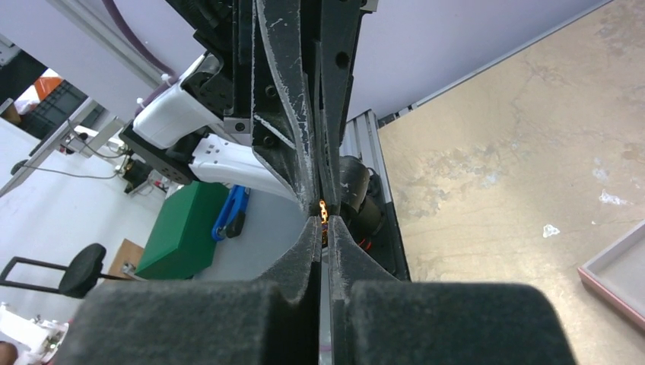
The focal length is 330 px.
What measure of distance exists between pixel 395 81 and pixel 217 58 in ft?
1.557

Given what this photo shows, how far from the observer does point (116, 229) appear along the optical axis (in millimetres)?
2503

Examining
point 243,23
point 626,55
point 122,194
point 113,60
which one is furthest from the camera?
point 122,194

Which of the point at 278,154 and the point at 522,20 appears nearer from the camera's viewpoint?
the point at 278,154

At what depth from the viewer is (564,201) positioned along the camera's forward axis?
15.42 inches

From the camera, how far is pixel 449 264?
17.09 inches

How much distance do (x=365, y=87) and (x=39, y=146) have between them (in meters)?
0.933

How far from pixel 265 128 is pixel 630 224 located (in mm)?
389

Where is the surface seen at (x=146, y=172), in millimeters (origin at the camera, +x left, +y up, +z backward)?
(808, 67, -1455)

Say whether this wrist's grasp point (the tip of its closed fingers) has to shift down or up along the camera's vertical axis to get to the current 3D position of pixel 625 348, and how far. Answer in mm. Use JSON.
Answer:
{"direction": "down", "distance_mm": 129}

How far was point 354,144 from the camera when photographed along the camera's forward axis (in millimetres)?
696

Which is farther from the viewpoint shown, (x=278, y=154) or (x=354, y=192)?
(x=354, y=192)

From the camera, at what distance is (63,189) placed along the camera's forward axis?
7.627ft

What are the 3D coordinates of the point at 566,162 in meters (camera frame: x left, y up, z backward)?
(-0.303, 0.033, -0.417)

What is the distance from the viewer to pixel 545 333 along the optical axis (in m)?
0.030

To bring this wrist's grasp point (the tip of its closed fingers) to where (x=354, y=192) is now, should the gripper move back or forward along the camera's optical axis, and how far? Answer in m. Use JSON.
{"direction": "forward", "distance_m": 0.288}

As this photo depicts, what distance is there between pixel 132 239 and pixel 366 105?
252.1cm

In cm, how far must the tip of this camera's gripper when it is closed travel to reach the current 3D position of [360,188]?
30.2

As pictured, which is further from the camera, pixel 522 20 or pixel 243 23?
pixel 522 20

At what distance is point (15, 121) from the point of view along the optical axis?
2308 millimetres

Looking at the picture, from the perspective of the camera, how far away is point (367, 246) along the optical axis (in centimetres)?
51.4

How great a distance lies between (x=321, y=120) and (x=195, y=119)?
0.279 m

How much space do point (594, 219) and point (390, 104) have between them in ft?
1.454

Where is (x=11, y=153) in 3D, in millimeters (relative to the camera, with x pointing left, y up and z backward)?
(2097, 230, -2161)

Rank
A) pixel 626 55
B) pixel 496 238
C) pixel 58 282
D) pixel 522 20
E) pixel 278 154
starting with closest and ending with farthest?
pixel 278 154 < pixel 496 238 < pixel 626 55 < pixel 522 20 < pixel 58 282

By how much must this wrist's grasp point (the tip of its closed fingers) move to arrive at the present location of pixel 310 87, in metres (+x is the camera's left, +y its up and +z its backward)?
(0.007, 0.064, -0.011)

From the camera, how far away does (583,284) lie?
1.104ft
